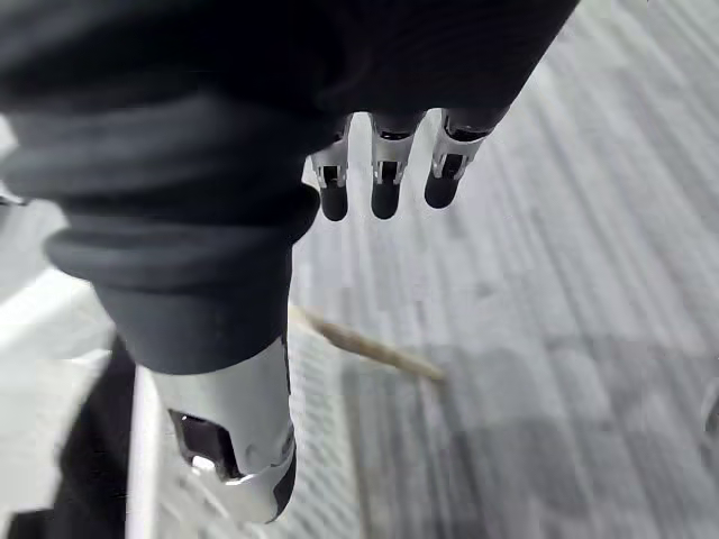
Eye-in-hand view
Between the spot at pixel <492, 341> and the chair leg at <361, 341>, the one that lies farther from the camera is the spot at pixel <492, 341>.
